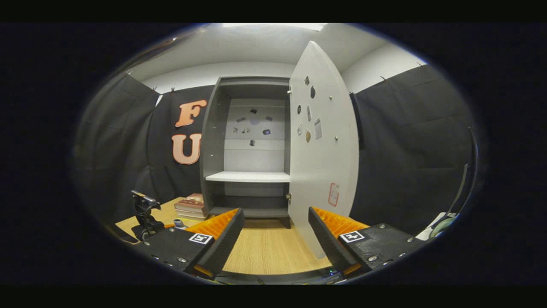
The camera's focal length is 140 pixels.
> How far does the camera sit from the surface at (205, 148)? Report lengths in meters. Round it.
0.18m
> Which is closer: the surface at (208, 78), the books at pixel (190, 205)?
the books at pixel (190, 205)
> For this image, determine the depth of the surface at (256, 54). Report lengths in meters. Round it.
0.52m
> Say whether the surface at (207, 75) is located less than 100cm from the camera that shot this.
yes
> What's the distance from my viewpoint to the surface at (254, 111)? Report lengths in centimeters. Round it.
27cm
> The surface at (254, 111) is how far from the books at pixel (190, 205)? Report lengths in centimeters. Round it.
26cm
